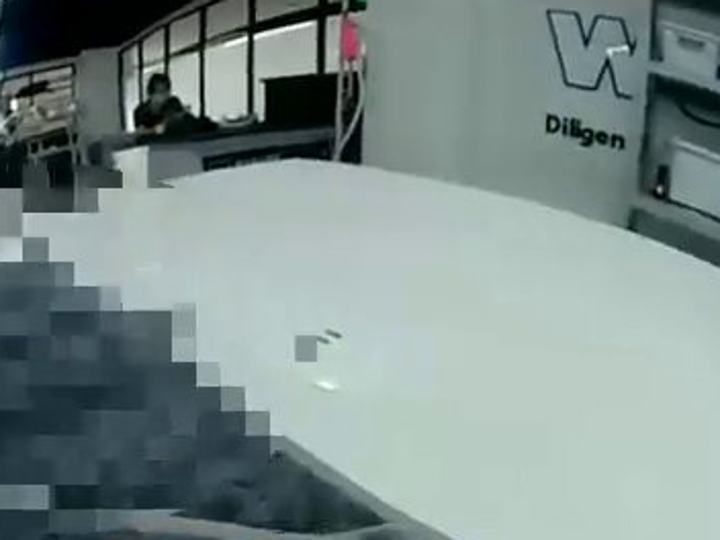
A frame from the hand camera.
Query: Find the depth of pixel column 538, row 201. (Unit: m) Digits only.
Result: 2.32
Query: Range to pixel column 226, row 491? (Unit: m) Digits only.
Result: 0.14
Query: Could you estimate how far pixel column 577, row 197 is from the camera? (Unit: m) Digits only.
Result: 2.16
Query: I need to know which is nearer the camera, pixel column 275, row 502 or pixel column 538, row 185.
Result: pixel column 275, row 502
